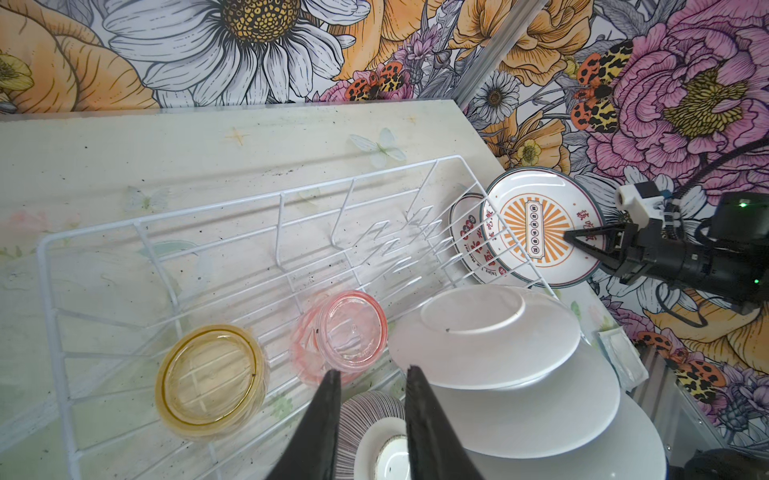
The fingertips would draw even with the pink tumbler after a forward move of 0.102 m.
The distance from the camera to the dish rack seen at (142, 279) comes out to 0.280 m.
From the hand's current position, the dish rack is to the left.
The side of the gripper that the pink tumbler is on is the left.
